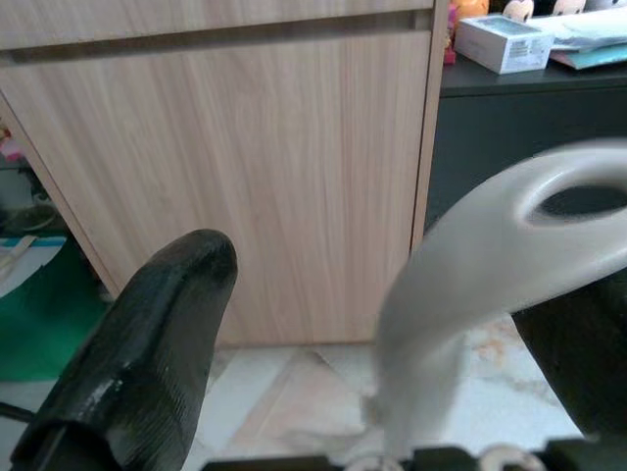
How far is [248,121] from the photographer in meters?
0.52

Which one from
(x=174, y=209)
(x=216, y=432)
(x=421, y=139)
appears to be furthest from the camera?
(x=216, y=432)

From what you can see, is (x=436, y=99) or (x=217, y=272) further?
(x=436, y=99)

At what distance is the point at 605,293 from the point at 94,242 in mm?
726

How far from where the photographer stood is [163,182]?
0.58m

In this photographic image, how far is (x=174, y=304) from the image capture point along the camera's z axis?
0.217 feet

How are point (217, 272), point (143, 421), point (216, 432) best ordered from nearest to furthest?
point (143, 421), point (217, 272), point (216, 432)

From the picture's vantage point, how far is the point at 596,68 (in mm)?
658

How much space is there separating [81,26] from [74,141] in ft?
0.52

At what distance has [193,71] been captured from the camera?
0.48 metres

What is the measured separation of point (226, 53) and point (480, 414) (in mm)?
771

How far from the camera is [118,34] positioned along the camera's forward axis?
1.483ft

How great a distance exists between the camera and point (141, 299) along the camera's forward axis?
6.5 cm

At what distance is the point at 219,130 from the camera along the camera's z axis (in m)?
0.53

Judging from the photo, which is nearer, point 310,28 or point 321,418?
point 310,28

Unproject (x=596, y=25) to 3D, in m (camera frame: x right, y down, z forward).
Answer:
(0.530, -0.384, 0.751)

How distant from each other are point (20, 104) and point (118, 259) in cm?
27.8

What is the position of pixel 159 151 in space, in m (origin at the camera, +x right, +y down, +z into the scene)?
(-0.214, -0.108, 0.550)

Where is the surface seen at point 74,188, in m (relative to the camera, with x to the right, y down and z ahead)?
(-0.356, -0.061, 0.592)

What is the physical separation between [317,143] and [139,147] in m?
0.24

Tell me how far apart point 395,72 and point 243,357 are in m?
0.70

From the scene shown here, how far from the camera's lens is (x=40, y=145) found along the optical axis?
547 mm

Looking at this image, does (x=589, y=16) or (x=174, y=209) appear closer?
(x=174, y=209)
